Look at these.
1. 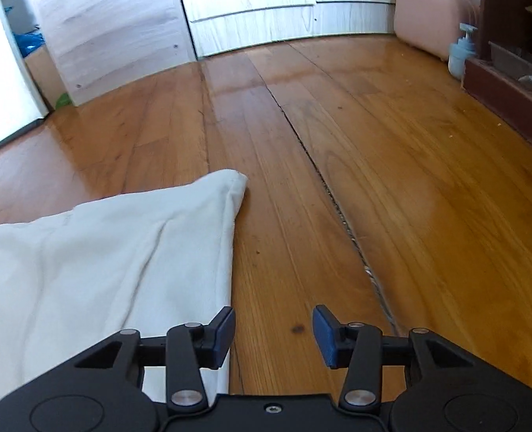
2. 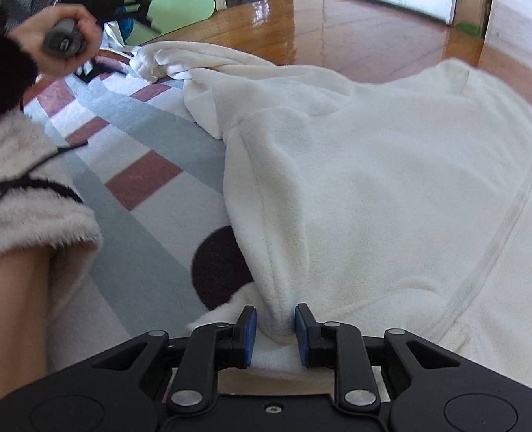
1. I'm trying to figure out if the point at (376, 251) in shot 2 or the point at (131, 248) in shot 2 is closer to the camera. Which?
Should be the point at (376, 251) in shot 2.
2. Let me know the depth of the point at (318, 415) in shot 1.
4.7cm.
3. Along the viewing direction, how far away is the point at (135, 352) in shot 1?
Its depth is about 7.3cm.
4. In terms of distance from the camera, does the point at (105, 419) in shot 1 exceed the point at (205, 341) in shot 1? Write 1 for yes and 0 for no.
0
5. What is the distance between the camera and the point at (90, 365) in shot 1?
6.6cm or so.
